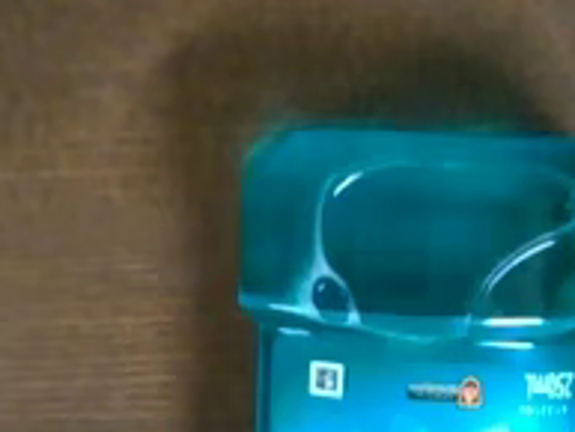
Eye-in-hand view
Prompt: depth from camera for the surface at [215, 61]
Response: 20.0 centimeters

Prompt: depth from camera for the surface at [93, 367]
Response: 20.5 centimeters

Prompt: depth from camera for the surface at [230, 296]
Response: 20.3 centimeters

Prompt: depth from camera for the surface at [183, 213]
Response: 20.2 centimeters

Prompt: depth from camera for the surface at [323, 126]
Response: 20.1 centimeters

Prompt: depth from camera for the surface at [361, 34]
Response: 20.0 centimeters

